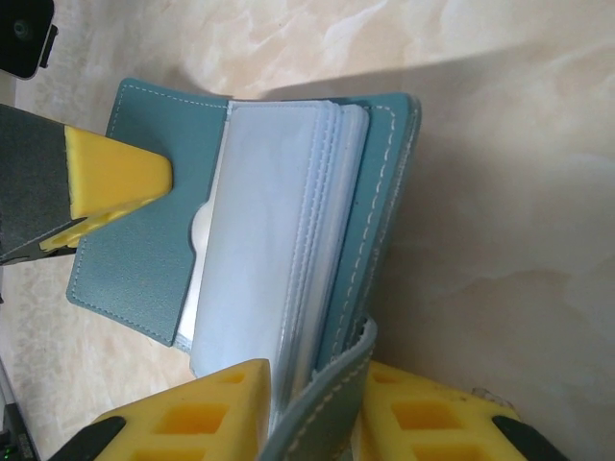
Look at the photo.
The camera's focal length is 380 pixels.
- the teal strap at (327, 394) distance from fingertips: 2.7 cm.
